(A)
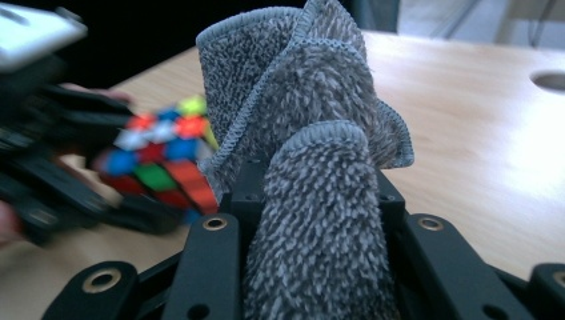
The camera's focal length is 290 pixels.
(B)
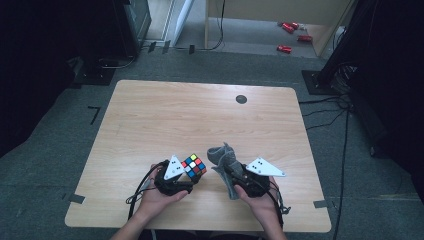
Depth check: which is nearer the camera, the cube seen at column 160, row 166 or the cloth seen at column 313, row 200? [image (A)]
The cloth
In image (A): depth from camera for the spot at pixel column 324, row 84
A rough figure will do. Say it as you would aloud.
Eight centimetres
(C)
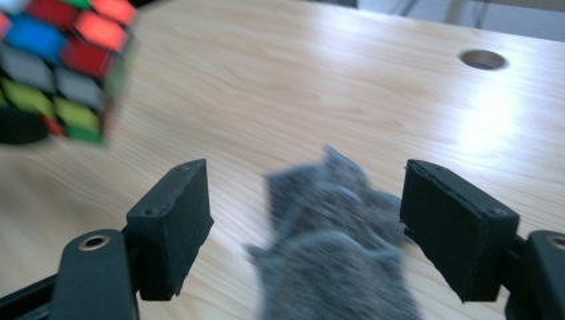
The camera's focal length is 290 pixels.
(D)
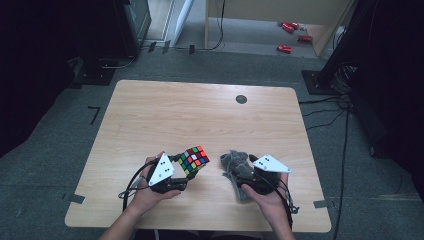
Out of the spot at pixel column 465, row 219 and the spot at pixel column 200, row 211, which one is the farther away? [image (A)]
The spot at pixel column 465, row 219
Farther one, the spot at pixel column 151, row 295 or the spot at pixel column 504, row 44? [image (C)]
The spot at pixel column 504, row 44
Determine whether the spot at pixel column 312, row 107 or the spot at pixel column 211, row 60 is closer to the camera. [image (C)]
The spot at pixel column 312, row 107
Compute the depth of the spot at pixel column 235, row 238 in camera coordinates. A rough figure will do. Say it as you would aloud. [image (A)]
Seven centimetres
